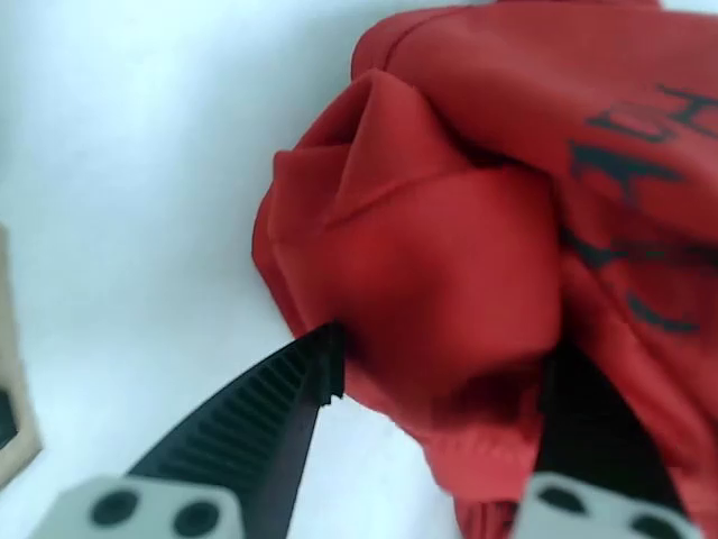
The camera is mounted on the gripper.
Can you tell how far pixel (x=398, y=503) is from the camera (inches)?
6.3

Can you tell how far pixel (x=86, y=185) is from the camera (inches)?
5.8

Can you tell how far pixel (x=22, y=108) is from the camera (inches)?
5.7

Can you tell how far pixel (x=9, y=58) is from the camera (inches)?
5.7

Can you tell how far pixel (x=502, y=299) is from the camera (inches)?
4.1

